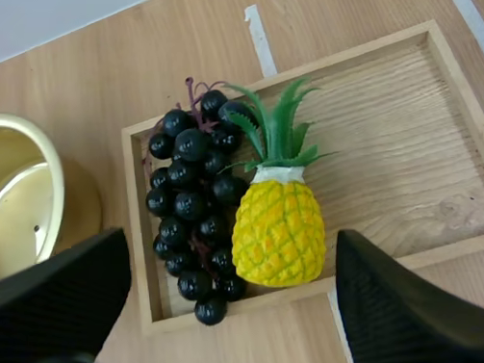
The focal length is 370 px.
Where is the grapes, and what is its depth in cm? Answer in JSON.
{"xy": [190, 199], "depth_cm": 23.8}
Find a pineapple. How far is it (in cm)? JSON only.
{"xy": [278, 232], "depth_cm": 20.9}
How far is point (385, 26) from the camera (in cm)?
30.4
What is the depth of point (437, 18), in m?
0.294
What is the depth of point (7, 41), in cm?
38.7
